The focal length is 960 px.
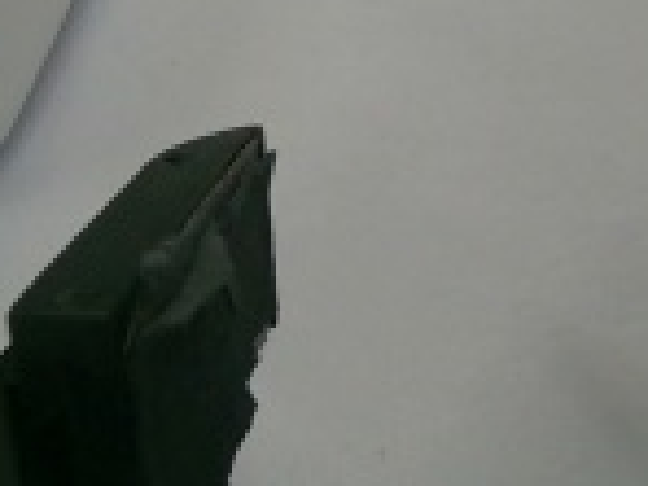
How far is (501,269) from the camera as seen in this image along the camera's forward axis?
0.163 metres

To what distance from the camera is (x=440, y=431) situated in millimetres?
155

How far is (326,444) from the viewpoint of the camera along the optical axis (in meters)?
0.159

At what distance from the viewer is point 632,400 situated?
0.490ft

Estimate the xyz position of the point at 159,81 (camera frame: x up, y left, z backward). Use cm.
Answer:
(3.3, 3.2, -19.7)

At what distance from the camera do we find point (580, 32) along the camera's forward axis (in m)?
0.178

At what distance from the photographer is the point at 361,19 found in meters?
0.192

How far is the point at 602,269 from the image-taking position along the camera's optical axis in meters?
0.159

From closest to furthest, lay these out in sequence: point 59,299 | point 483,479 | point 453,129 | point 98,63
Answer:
point 59,299 < point 483,479 < point 453,129 < point 98,63

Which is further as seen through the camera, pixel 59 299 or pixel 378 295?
pixel 378 295

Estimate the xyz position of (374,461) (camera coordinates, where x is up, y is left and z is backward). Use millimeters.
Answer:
(-34, -9, -156)

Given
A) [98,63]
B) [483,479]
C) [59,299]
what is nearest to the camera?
[59,299]

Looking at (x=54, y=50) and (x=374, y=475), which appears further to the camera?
(x=54, y=50)

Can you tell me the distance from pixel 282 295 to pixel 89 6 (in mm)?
82

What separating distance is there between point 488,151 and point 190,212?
99 millimetres

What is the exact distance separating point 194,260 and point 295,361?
0.086 meters

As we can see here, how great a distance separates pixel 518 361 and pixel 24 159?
103mm

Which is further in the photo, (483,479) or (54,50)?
(54,50)

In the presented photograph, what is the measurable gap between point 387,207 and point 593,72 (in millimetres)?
47

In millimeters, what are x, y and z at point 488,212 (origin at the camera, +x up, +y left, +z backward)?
(5, -29, -168)

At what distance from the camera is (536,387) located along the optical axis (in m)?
0.154

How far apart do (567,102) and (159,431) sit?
12.0 cm

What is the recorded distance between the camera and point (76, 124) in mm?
196
